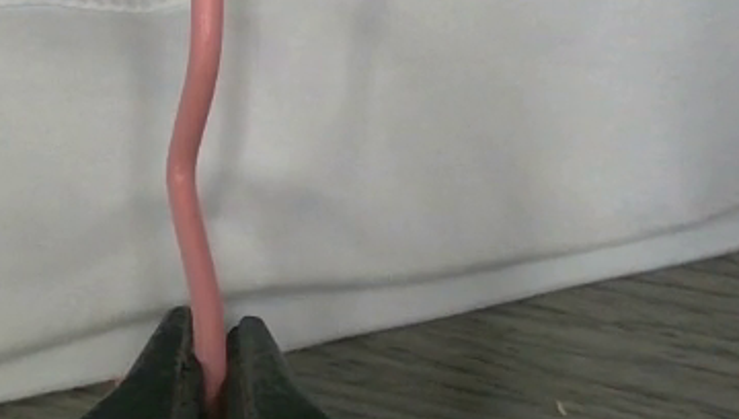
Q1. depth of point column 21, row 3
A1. 174 mm.

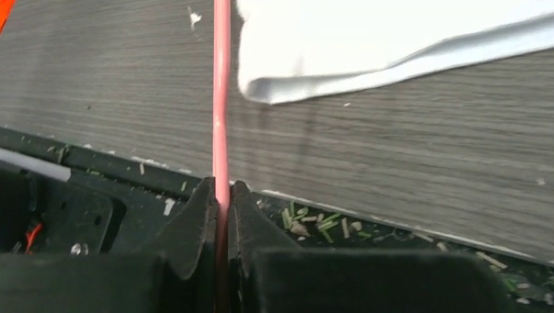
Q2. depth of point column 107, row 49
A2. 298 mm.

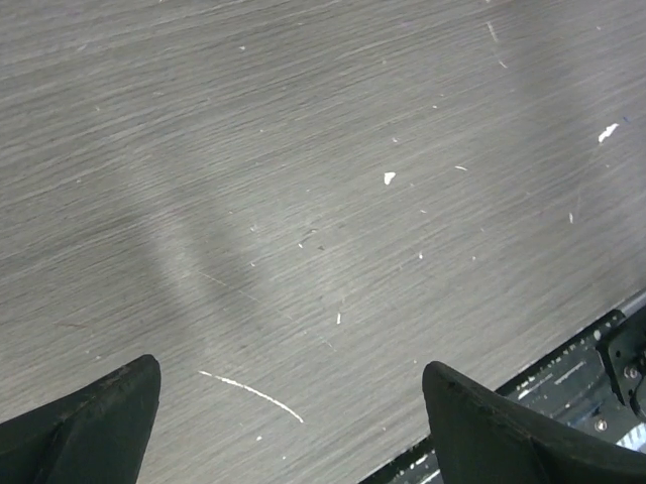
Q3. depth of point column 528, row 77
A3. 327 mm.

